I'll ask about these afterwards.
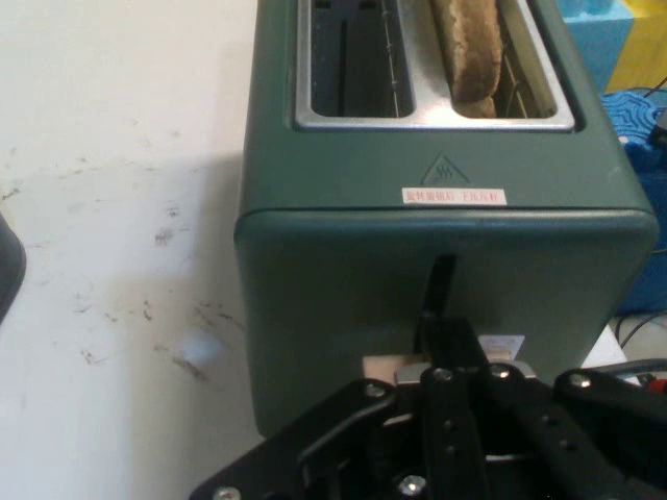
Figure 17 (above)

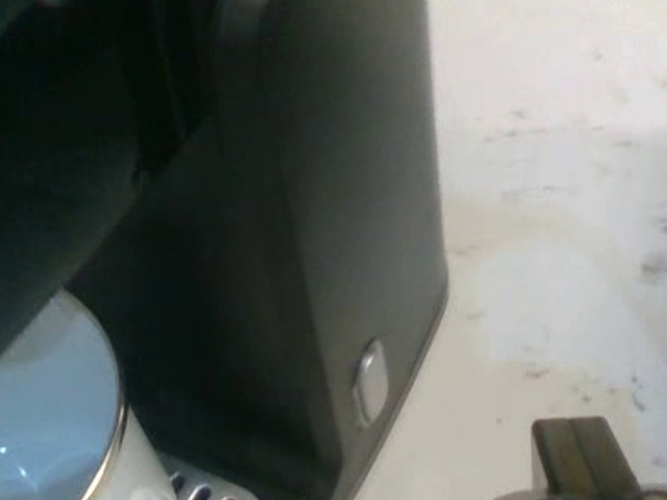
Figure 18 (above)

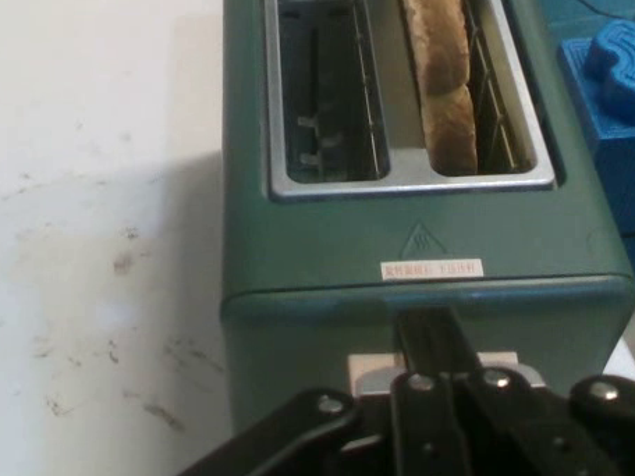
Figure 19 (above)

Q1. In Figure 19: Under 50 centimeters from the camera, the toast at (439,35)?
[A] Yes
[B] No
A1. A

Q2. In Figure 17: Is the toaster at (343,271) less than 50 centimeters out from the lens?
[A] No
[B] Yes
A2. B

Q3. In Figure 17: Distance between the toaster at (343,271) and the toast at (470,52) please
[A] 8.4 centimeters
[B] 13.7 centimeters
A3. A

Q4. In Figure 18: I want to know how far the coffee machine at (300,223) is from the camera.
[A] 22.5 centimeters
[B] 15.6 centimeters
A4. A

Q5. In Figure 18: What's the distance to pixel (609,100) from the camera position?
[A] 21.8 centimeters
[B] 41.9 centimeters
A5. B

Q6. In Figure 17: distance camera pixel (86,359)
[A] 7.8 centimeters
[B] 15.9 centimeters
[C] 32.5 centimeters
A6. C

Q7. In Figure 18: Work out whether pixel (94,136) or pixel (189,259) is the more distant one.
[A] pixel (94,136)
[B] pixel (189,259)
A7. B

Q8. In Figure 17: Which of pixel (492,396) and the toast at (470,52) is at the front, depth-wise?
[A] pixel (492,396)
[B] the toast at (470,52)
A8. A

